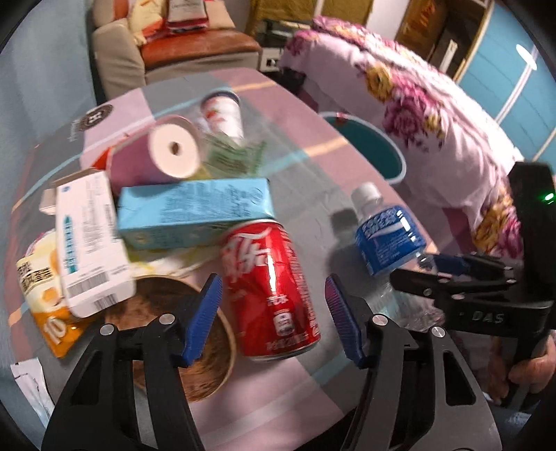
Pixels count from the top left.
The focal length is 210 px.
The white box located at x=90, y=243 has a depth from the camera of 110 millimetres.
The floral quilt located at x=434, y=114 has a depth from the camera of 368 millimetres.
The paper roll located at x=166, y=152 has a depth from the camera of 127 millimetres.
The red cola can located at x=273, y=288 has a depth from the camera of 126 millimetres.
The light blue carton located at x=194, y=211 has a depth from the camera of 135 millimetres.
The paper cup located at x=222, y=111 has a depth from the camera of 202 millimetres.
